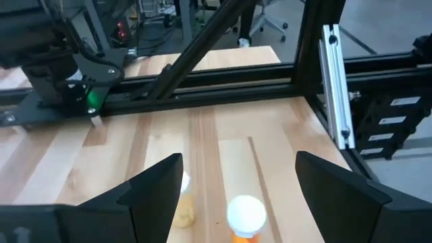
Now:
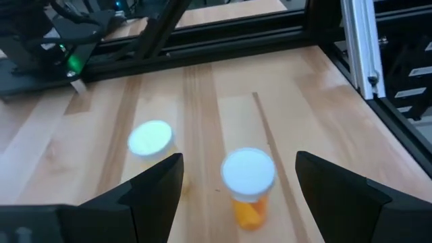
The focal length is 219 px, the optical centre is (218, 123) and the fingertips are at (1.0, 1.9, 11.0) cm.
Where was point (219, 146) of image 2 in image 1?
[219, 184]
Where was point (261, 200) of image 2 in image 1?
[255, 236]
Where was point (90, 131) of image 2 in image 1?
[107, 163]
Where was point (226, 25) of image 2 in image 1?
[227, 73]
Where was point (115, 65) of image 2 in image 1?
[130, 103]
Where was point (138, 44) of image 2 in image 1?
[152, 89]
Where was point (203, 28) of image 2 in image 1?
[207, 74]
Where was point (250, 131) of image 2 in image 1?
[245, 172]
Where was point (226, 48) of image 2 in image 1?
[227, 95]
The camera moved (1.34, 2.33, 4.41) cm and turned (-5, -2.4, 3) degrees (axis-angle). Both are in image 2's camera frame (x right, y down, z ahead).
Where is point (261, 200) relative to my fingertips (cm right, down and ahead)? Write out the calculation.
Same point in image 1: (255, 236)
Lens distortion: small, but there's too little parallax to triangulate reliably
Estimated depth ≈ 11.4 cm
Right of the camera = (x − centre x) × depth ÷ focal length = (261 − 218) × 11.4 ÷ 219 = 2.2 cm
Down from the camera = (y − centre y) × depth ÷ focal length = (200 − 123) × 11.4 ÷ 219 = 4.0 cm
Offset = (right, down, depth) − fingertips = (2.2, 4.0, 11.4) − (1.0, 1.9, 11.0) = (1.2, 2.1, 0.4) cm
Would closing now pinch that exact spot? no
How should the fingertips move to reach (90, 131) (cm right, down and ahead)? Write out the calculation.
Same point in image 1: (107, 163)
Lens distortion: small
Without the rotation = (107, 163) rotated by (5, 2.4, -3) degrees = (121, 148)
Parallax in x = 121 − 90 = 31 px
Pixels from centre = 121 − 218 = -97 px
Depth = (focal length × move right − pixels from centre × move ahead) ÷ parallax = (219 × 1.34 − (-97) × 4.41) ÷ 31 = (293.46 − (-427.77)) ÷ 31 = 721.23 ÷ 31 = 23.3 cm
Right of the camera = (x − centre x) × depth ÷ focal length = (90 − 218) × 23.3 ÷ 219 = -13.6 cm
Down from the camera = (y − centre y) × depth ÷ focal length = (131 − 123) × 23.3 ÷ 219 = 0.9 cm
Offset = (right, down, depth) − fingertips = (-13.6, 0.9, 23.3) − (1.0, 1.9, 11.0) = (-14.6, -1.0, 12.3) cm
Would closing now pinch that exact spot? no
